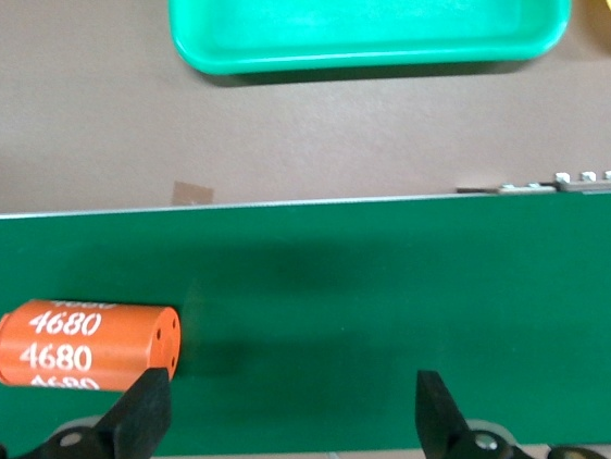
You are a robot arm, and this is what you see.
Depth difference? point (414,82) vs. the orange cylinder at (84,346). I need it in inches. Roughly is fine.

roughly 3 in

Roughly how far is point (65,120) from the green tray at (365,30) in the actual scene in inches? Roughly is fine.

roughly 9 in

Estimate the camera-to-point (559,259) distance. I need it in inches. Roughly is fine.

roughly 9 in

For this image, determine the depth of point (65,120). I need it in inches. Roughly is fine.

roughly 12 in

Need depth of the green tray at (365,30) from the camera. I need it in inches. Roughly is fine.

roughly 11 in

